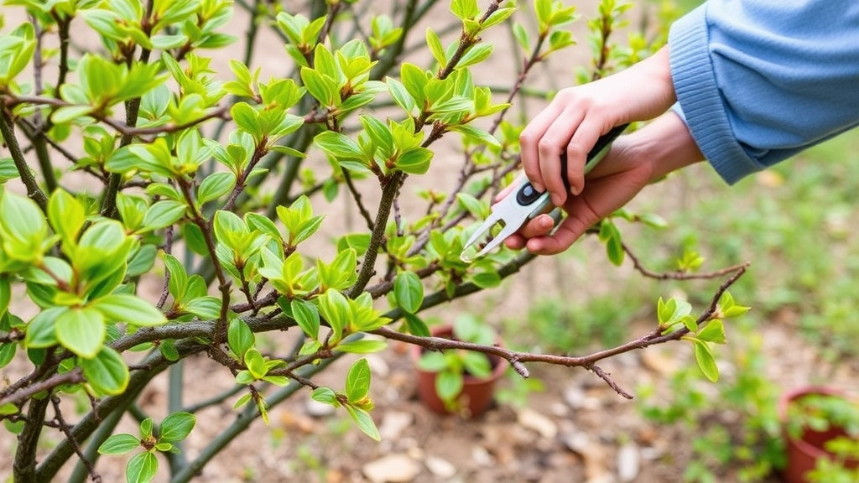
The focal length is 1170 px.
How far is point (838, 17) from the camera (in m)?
1.132
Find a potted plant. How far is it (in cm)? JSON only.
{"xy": [459, 370], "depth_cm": 195.4}
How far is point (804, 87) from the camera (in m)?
1.159
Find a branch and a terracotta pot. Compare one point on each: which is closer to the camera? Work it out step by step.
Branch: pixel (562, 359), depth ~ 96.2 cm
Terracotta pot: pixel (470, 383), depth ~ 195.4 cm
Compare the depths: 96.2 < 195.4
Closer to the camera: branch
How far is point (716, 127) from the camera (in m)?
1.189
